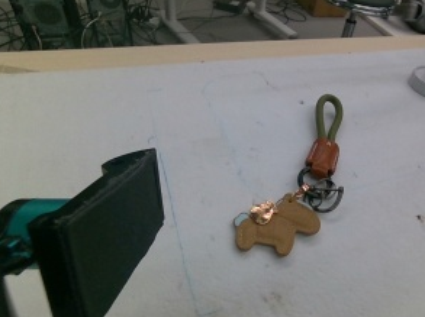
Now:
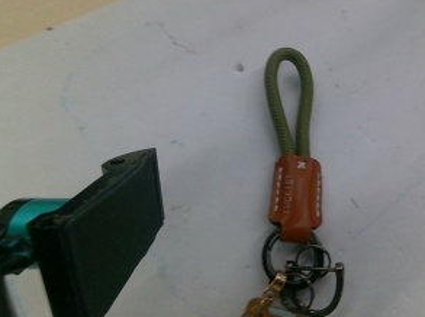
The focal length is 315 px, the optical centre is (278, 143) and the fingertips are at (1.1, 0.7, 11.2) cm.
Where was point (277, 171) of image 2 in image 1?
[314, 144]
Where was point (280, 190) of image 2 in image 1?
[314, 151]
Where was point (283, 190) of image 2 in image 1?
[316, 150]
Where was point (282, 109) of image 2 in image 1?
[322, 120]
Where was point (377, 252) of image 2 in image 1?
[364, 198]
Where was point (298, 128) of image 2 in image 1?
[330, 131]
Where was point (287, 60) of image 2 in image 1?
[330, 101]
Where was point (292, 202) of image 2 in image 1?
[320, 156]
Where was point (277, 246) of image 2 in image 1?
[307, 175]
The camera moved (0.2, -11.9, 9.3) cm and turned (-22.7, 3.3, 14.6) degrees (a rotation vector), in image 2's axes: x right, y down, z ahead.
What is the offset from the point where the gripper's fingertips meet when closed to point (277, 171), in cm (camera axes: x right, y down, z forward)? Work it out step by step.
Same point in image 1: (314, 144)
Lens distortion: small
With the camera's turn undone = (314, 144) rotated by (22.7, -3.3, -14.6) degrees = (280, 6)
Disparity in y = 6 - 171 = -165 px
Pixels from centre = 6 - 143 = -137 px
Depth = (focal length * move down - pixels from centre * move ahead) / disparity = (315 * (-11.9) - (-137) * 9.3) / (-165) = (-3748.5 - (-1274.1)) / (-165) = -2474.4 / (-165) = 15.0 cm
Right of the camera = (x - centre x) * depth / focal length = (277 - 278) * 15.0 / 315 = 0.0 cm
Down from the camera = (y - centre y) * depth / focal length = (171 - 143) * 15.0 / 315 = 1.3 cm
Offset = (right, down, depth) - fingertips = (0.0, 1.3, 15.0) - (1.1, 0.7, 11.2) = (-1.1, 0.6, 3.8) cm
Is that point where the fingertips would close? no
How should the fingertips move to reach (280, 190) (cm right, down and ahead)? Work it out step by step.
Same point in image 1: (314, 151)
Lens distortion: small
With the camera's turn undone = (314, 151) rotated by (22.7, -3.3, -14.6) degrees = (282, 14)
Disparity in y = 14 - 190 = -176 px
Pixels from centre = 14 - 143 = -129 px
Depth = (focal length * move down - pixels from centre * move ahead) / disparity = (315 * (-11.9) - (-129) * 9.3) / (-176) = (-3748.5 - (-1199.7)) / (-176) = -2548.8 / (-176) = 14.5 cm
Right of the camera = (x - centre x) * depth / focal length = (280 - 278) * 14.5 / 315 = 0.1 cm
Down from the camera = (y - centre y) * depth / focal length = (190 - 143) * 14.5 / 315 = 2.2 cm
Offset = (right, down, depth) - fingertips = (0.1, 2.2, 14.5) - (1.1, 0.7, 11.2) = (-1.0, 1.5, 3.3) cm
Is that point where the fingertips would close? no
